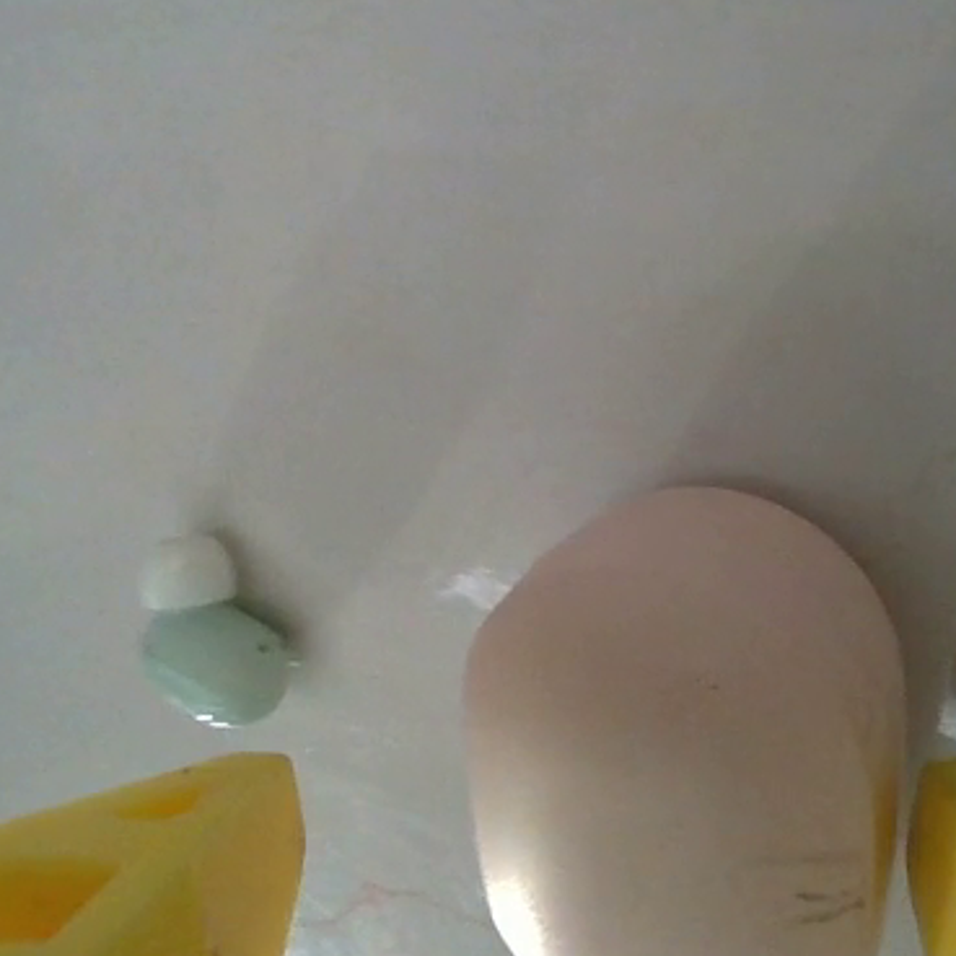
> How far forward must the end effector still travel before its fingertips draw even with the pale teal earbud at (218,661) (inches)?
about 1.5 in
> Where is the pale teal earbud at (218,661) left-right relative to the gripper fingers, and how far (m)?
0.052 m to the left
